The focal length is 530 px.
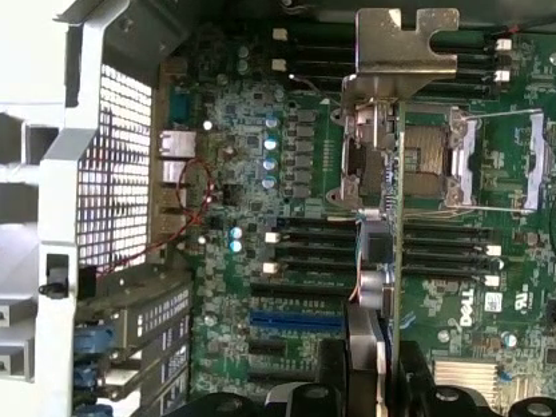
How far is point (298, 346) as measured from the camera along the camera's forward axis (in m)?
0.370

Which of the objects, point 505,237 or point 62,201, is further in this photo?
point 505,237

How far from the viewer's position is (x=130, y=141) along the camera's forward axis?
12.19 inches

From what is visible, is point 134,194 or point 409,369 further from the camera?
point 134,194

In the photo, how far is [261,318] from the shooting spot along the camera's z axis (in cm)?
36.9

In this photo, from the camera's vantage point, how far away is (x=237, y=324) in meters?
0.377

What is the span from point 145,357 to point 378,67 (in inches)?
9.17

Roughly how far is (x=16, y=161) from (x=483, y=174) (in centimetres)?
34.1

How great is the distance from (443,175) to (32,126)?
0.277 meters

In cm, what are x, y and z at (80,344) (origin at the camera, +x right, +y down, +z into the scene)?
(-9.3, 6.4, 25.6)

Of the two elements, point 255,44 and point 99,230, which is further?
point 255,44

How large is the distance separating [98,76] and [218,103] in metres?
0.137

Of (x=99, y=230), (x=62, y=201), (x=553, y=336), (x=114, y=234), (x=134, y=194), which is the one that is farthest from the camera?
(x=553, y=336)

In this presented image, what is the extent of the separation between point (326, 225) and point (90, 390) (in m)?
0.176

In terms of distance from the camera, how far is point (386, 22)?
122 millimetres

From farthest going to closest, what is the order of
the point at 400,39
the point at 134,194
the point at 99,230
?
the point at 134,194
the point at 99,230
the point at 400,39

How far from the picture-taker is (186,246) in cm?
37.7

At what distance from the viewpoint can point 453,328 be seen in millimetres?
352

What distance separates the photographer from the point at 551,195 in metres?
0.339

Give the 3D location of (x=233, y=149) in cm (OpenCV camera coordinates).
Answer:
(-3.0, -4.1, 36.5)

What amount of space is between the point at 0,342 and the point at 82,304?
0.193 metres

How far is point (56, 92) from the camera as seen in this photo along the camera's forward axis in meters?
0.414

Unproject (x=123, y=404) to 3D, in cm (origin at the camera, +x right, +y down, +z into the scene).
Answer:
(-8.0, 10.3, 28.2)
